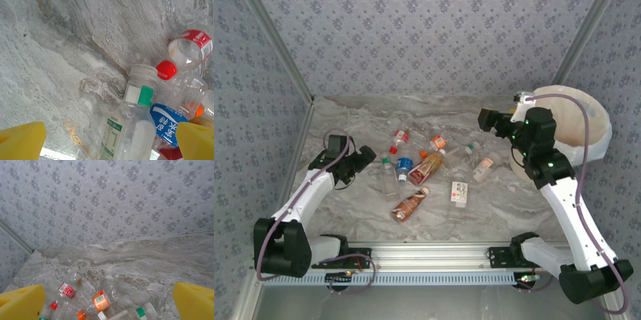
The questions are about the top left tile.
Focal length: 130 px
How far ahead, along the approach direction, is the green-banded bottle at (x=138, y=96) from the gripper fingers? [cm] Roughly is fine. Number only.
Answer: 8
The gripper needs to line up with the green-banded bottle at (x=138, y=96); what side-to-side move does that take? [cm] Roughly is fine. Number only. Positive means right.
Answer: 4
